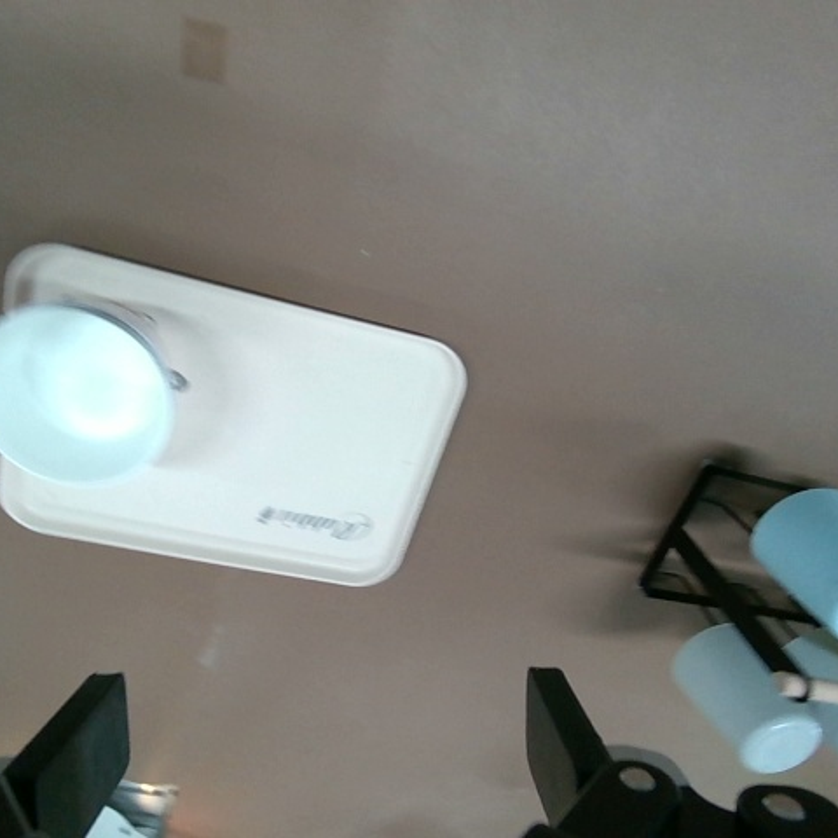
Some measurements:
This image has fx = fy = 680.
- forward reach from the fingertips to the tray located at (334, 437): 34.4 cm
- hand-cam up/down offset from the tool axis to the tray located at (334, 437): Up by 2.4 cm
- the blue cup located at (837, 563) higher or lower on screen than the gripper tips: Higher
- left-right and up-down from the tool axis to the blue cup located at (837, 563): Right by 30.2 cm / down by 4.6 cm
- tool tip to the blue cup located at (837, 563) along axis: 25.6 cm
